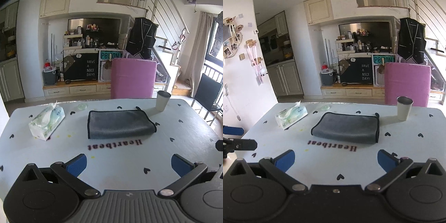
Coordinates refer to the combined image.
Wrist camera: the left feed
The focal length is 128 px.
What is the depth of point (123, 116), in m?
0.632
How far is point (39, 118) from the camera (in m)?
0.448
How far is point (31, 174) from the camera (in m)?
0.073
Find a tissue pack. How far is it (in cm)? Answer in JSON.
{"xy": [46, 119], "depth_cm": 45.9}
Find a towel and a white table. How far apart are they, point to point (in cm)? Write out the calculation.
Towel: pixel (119, 124), depth ≈ 58.2 cm
White table: pixel (112, 154), depth ≈ 46.4 cm
Difference in the image plane ≈ 11.4 cm
Depth difference = 58.2 - 46.4 = 11.8 cm
Distance = √(difference in the image plane² + depth difference²) = √(11.4² + 11.8²) = 16.4 cm
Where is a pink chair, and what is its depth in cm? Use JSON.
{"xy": [133, 78], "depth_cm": 196.9}
